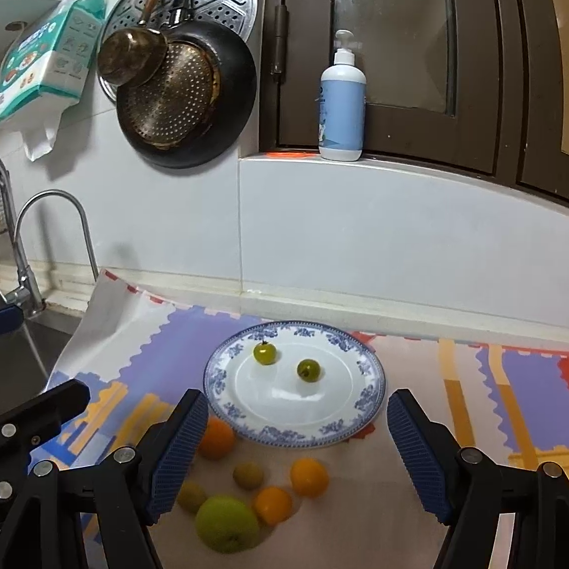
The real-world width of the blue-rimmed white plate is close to twenty-two centimetres.
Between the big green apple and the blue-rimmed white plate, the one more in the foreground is the big green apple.
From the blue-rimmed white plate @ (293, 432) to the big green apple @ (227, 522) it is thirteen centimetres.
